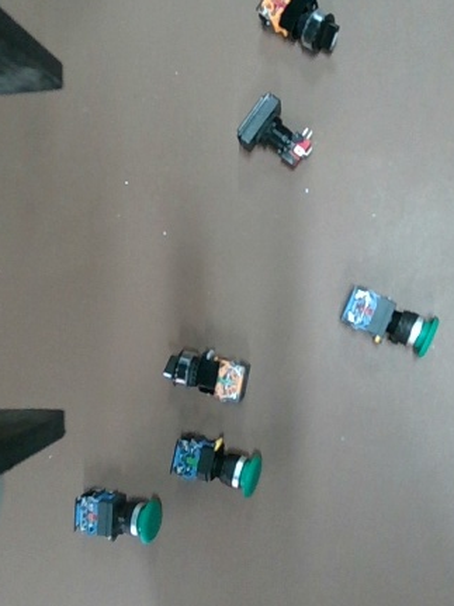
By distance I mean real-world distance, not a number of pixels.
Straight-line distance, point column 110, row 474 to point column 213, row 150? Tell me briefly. Looks like 33.8 centimetres.
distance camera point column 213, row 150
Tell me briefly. Depth: 53.1 centimetres.
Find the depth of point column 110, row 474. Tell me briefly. The depth is 55.0 centimetres.
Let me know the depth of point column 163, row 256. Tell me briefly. 54.1 centimetres from the camera.
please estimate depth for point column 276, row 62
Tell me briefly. Point column 276, row 62 sits about 51.7 centimetres away.
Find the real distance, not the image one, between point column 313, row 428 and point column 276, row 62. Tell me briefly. About 35.0 centimetres.
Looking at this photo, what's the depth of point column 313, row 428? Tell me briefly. I'd estimate 50.2 centimetres.
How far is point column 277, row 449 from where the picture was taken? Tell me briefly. About 51.0 centimetres.
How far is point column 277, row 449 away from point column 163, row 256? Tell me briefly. approx 21.5 centimetres
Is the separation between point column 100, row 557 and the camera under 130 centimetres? yes
